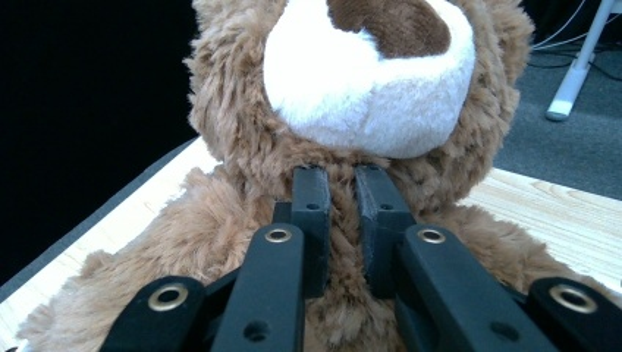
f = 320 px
Operator: Judging from the image, how far is the spot at pixel [565, 33] from the bear seen at [352, 96]? Use a full sentence.
Robot: Going straight from the spot at pixel [565, 33] to the bear seen at [352, 96] covers 1976 millimeters.
Operator: farther from camera: the spot at pixel [141, 209] than the bear seen at [352, 96]? True or false?
Robot: True
Operator: From where this photo was taken, how far away is the spot at pixel [247, 84]? Use a full sentence.
Robot: The depth of the spot at pixel [247, 84] is 94 millimeters.
Operator: From the camera, how far is the spot at pixel [339, 241]? Use a full sentence.
Robot: The scene depth at the spot at pixel [339, 241] is 91 millimeters.
Operator: Where along the depth axis is the spot at pixel [590, 103], counting from the camera? Use a full sentence.
Robot: Relative to the camera, the spot at pixel [590, 103] sits at a depth of 1258 millimeters.
Operator: Now find how far the spot at pixel [386, 62] is from the spot at pixel [247, 84]. Use a full sentence.
Robot: The actual distance between the spot at pixel [247, 84] and the spot at pixel [386, 62] is close to 40 millimeters.
Operator: How far away does the spot at pixel [386, 62] sit from the point where this was shot? Use a full sentence.
Robot: The spot at pixel [386, 62] has a depth from the camera of 85 millimeters.
Operator: Depth to the spot at pixel [565, 33], please. Use a full sentence.
Robot: The spot at pixel [565, 33] sits 1509 millimeters from the camera.
